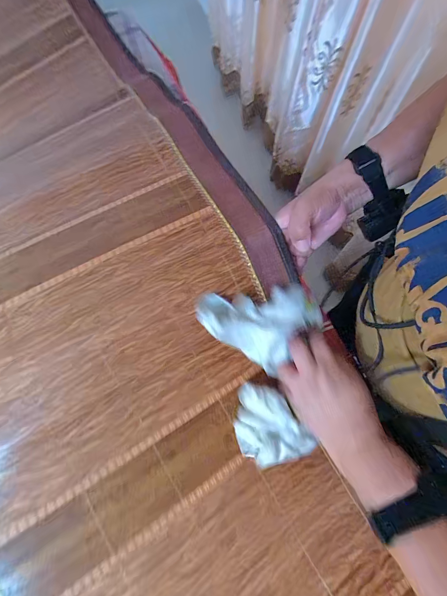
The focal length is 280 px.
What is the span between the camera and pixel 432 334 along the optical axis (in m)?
0.206

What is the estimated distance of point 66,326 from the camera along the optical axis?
0.296 metres

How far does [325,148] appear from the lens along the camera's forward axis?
3.069 ft

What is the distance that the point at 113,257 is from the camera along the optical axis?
1.077 ft

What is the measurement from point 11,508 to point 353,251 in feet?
2.194

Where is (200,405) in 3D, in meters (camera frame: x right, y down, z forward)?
(-0.027, 0.125, 0.328)

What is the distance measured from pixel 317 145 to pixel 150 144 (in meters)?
0.769

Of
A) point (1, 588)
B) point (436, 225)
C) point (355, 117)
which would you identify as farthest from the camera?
point (355, 117)

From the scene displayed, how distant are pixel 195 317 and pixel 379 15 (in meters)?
0.823

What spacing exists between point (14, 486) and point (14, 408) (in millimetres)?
72

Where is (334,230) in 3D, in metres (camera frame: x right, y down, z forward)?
(0.139, -0.084, 0.355)

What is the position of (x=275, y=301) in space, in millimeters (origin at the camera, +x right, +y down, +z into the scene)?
(61, 4, 333)

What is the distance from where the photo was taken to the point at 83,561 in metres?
0.266

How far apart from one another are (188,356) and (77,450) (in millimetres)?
145

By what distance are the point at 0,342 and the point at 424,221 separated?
41.1 cm

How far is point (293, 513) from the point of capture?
1.062 ft

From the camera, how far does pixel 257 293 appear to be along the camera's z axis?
0.340m

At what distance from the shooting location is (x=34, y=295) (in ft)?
1.034

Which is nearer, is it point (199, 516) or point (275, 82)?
point (199, 516)

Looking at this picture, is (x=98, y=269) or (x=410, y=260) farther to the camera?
(x=98, y=269)

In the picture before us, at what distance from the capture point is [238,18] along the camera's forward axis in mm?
1282

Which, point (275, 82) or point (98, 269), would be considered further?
point (275, 82)

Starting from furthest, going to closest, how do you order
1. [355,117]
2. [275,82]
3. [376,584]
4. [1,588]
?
[275,82]
[355,117]
[376,584]
[1,588]
